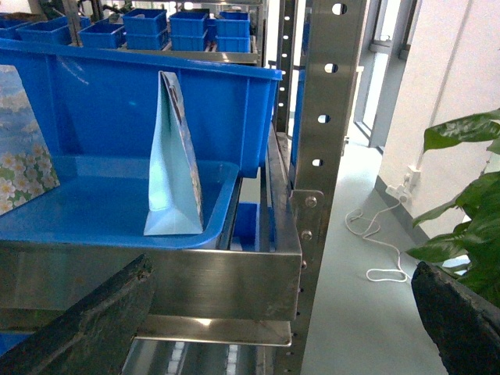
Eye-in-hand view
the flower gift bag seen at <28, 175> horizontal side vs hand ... Left.
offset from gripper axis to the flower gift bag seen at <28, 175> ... Left 0.292 m; down 0.102 m.
